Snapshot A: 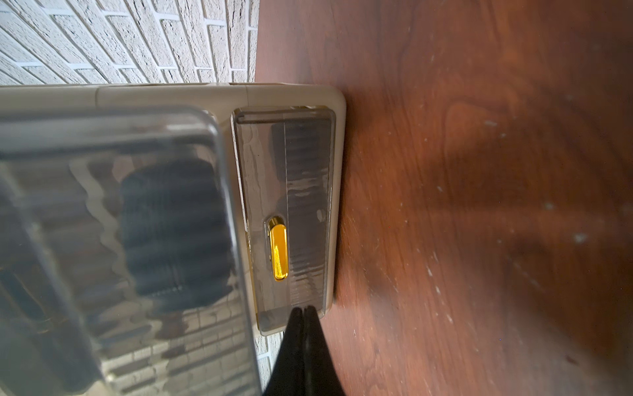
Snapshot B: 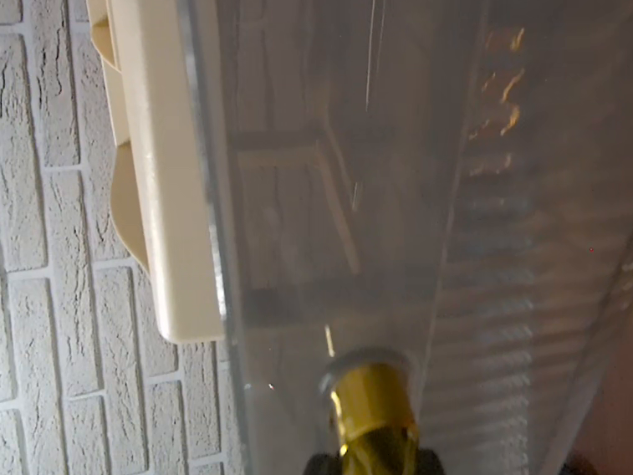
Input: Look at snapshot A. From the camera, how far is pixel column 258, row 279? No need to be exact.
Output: 15 cm.
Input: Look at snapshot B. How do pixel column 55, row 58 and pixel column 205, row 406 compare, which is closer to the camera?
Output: Pixel column 55, row 58.
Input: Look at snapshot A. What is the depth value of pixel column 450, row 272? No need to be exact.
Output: 9 cm.
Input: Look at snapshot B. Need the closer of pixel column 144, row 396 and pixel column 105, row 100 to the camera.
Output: Pixel column 105, row 100.
